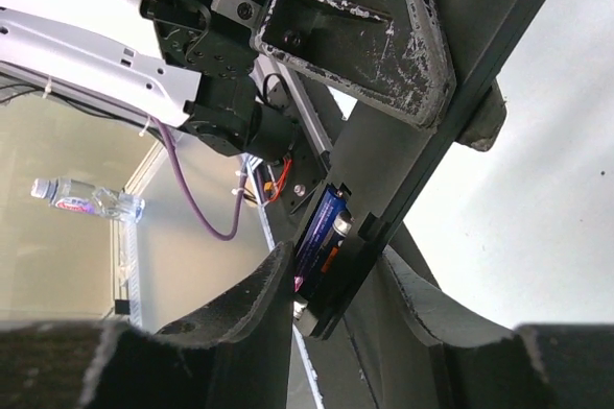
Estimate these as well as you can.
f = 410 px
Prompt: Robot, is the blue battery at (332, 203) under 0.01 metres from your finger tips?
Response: No

